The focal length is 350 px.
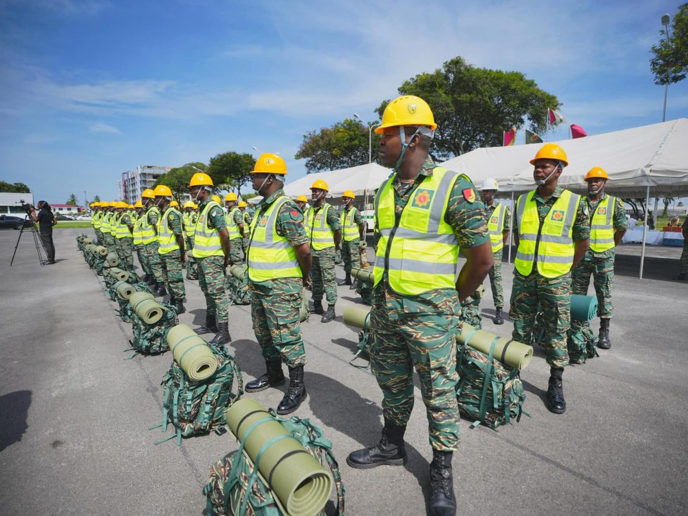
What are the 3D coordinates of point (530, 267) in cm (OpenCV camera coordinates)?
(181, 9, 335)

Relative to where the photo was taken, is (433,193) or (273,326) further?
(273,326)

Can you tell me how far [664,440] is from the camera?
8.89 feet

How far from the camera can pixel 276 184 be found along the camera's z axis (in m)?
3.64

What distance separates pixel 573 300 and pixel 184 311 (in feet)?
21.6

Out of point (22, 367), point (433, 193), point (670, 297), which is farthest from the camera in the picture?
point (670, 297)

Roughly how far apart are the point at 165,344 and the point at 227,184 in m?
47.1

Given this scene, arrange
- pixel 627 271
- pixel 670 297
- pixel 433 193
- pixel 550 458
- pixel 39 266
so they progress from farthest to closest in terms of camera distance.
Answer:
pixel 39 266 → pixel 627 271 → pixel 670 297 → pixel 550 458 → pixel 433 193

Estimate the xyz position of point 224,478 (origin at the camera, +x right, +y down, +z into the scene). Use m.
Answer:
(-0.67, 1.23, 2.02)

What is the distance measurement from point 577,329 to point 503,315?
2.14 metres

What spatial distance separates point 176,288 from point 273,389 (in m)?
3.75

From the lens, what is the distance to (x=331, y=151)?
34720 millimetres

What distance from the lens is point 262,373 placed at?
4.25m

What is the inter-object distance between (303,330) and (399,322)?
3821 mm

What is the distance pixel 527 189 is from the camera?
1170cm

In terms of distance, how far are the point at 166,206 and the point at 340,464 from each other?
21.8 feet

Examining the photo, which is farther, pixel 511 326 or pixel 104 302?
pixel 104 302

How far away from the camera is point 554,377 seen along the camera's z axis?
322 cm

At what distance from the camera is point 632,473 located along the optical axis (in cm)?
237

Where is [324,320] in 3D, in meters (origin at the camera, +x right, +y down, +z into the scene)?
(-0.32, 1.08, 6.14)

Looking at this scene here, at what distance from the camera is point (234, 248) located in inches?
416

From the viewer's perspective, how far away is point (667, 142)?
29.9ft

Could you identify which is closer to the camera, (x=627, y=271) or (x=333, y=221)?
(x=333, y=221)
